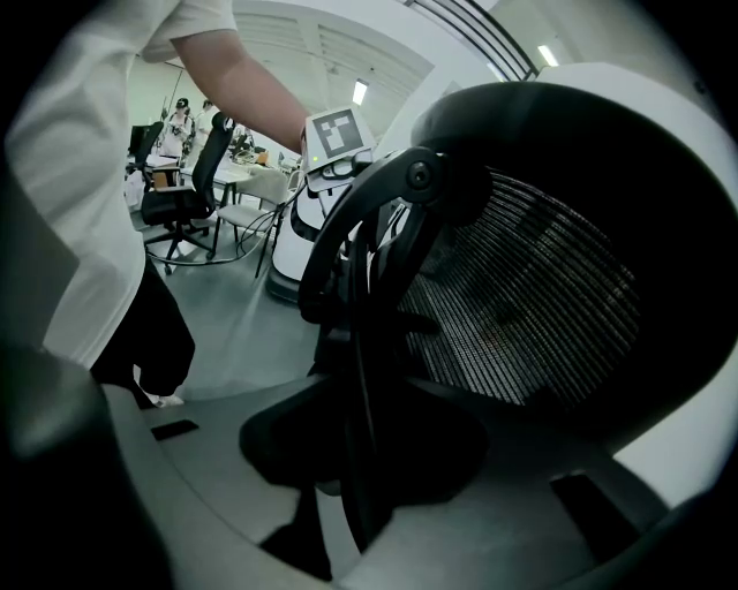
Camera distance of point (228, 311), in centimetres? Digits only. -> 94.1
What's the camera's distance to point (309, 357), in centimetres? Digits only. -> 103.1
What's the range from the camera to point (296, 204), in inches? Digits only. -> 35.1
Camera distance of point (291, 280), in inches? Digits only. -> 42.8
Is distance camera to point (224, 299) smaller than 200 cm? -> Yes
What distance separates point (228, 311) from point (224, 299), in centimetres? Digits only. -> 11.2
